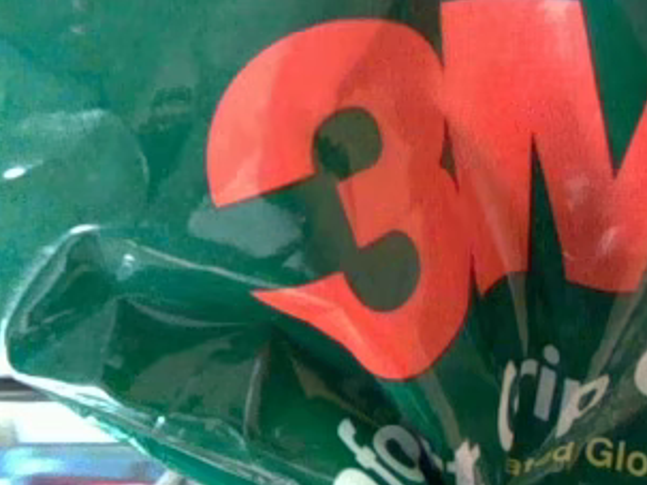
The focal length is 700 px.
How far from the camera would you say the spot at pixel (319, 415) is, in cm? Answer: Maybe 7.3 centimetres.
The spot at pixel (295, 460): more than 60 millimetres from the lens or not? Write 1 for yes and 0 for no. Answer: 1
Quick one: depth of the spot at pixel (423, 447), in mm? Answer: It's 73 millimetres away.
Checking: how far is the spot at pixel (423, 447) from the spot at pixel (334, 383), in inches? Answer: approx 0.5 inches
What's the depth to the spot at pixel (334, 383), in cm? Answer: That's 7.5 centimetres.
